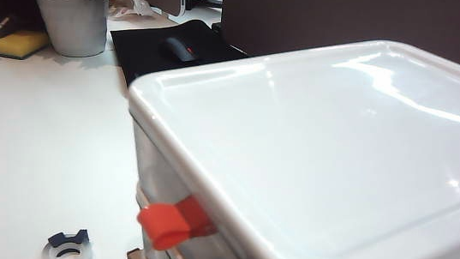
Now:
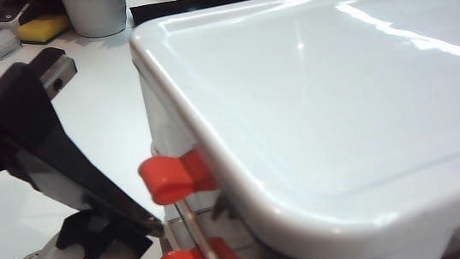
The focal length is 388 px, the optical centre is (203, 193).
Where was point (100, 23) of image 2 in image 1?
[80, 44]
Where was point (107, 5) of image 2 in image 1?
[88, 27]
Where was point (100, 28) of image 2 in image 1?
[80, 49]
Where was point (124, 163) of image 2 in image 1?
[98, 185]
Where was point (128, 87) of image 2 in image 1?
[106, 109]
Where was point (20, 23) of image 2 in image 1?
out of view
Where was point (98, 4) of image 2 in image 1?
[80, 26]
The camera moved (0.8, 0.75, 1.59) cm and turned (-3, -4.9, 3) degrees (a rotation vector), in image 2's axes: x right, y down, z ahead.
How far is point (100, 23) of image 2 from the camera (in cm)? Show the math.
Match in image 1: (80, 44)
Lens distortion: small
Without the rotation = (80, 44) rotated by (3, 4.9, -3) degrees = (105, 30)
Disparity in y = 30 - 23 = 7 px, too small to triangulate
Depth by eye ~ 82.7 cm
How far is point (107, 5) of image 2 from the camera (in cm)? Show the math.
Match in image 1: (88, 27)
Lens distortion: small
Without the rotation = (88, 27) rotated by (3, 4.9, -3) degrees = (112, 12)
Disparity in y = 12 - 5 = 7 px, too small to triangulate
Depth by eye ~ 80.8 cm
